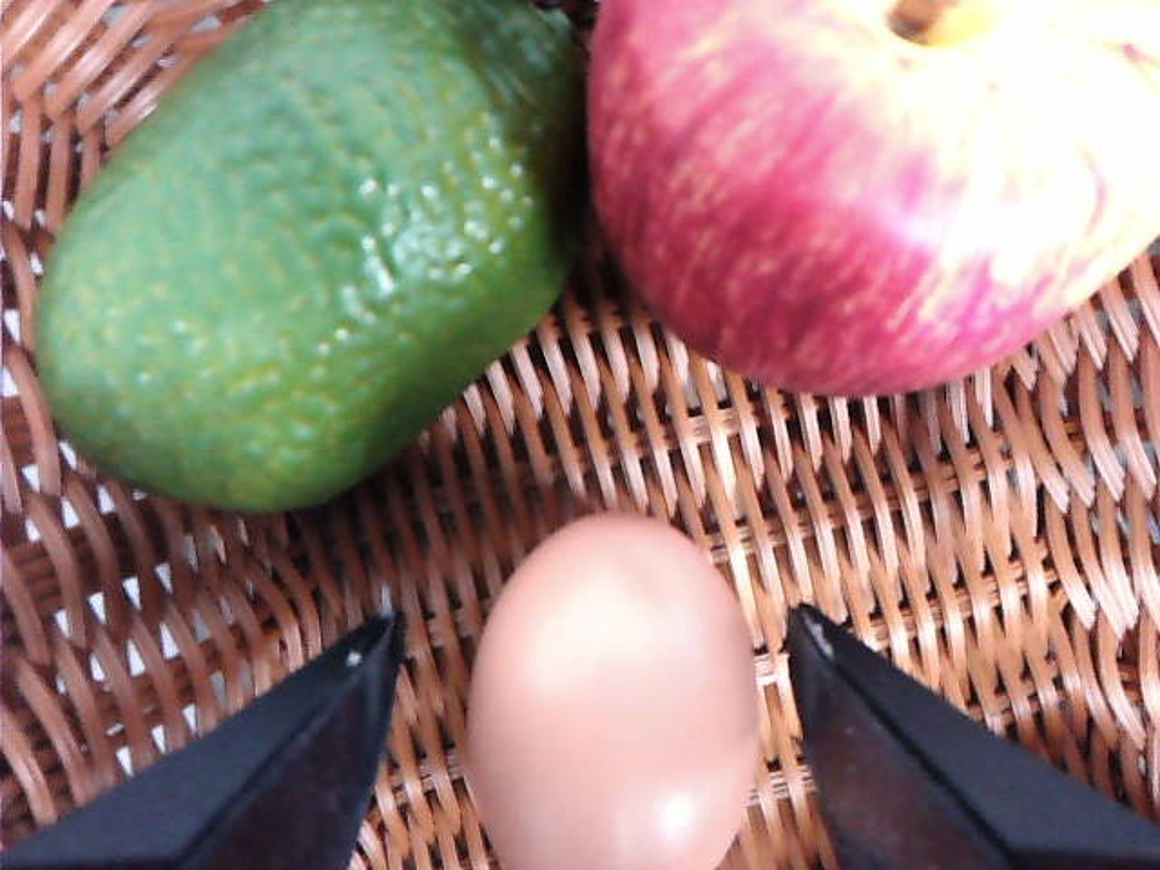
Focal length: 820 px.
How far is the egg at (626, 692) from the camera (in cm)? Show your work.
Actual size ~ 4.1 cm
Edge pixels: (470, 692), (754, 692)
Size in pixels = 754 - 470 = 284 px
Distance from the camera = focal length * actual size / size in pixels = 820 * 4.1 / 284 = 11.8 cm
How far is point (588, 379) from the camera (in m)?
0.14
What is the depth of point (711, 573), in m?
0.12
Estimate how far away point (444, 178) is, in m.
0.09
